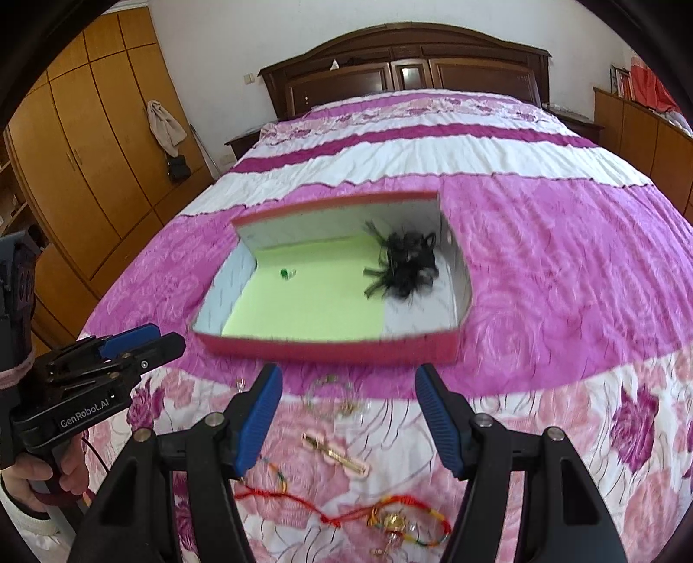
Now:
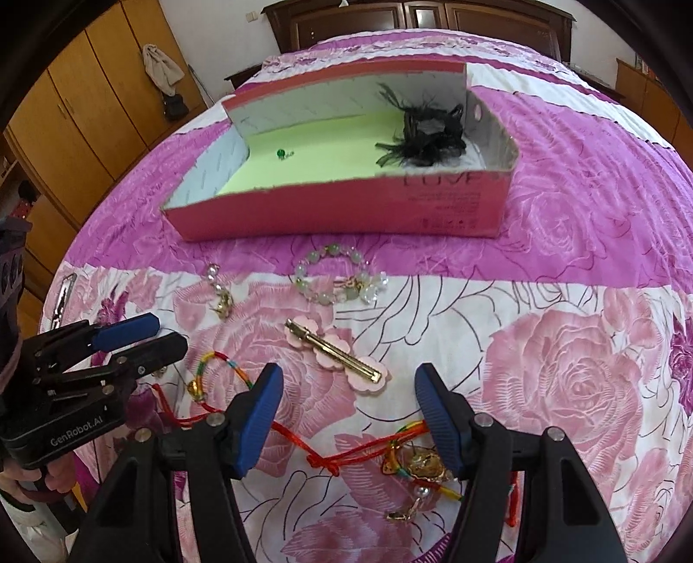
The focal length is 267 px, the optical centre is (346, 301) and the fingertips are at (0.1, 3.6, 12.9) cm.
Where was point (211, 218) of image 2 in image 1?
[235, 346]
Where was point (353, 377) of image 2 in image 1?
[347, 469]
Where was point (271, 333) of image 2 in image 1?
[291, 439]
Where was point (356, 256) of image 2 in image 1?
[349, 385]
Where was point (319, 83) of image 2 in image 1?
[314, 211]
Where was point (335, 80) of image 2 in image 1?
[327, 209]
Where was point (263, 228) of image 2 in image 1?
[277, 357]
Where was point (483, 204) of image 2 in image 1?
[439, 348]
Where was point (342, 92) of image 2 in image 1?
[334, 220]
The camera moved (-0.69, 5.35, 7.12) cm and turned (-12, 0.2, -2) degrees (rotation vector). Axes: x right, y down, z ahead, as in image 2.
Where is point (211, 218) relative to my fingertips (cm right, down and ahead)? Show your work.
Same point in image 1: (235, 346)
Lens distortion: too large to triangulate
Estimated depth ≈ 18.0 cm
Right of the camera ≈ -10.5 cm
Down from the camera ≈ -6.5 cm
Offset = (right, down, depth) − fingertips = (-10.5, -6.5, 18.0) − (0.1, 3.6, 12.9) = (-10.6, -10.1, 5.1) cm
Between the fingers? no
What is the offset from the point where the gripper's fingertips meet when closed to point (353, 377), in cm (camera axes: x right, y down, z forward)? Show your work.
Same point in image 1: (347, 469)
Lens distortion: too large to triangulate
Estimated depth ≈ 12.9 cm
Right of the camera = (x − centre x) × depth / focal length = (353 − 346) × 12.9 / 267 = 0.3 cm
Down from the camera = (y − centre y) × depth / focal length = (377 − 301) × 12.9 / 267 = 3.7 cm
Offset = (right, down, depth) − fingertips = (0.3, 3.7, 12.9) − (0.1, 3.6, 12.9) = (0.2, 0.1, 0.0) cm
Between the fingers? yes
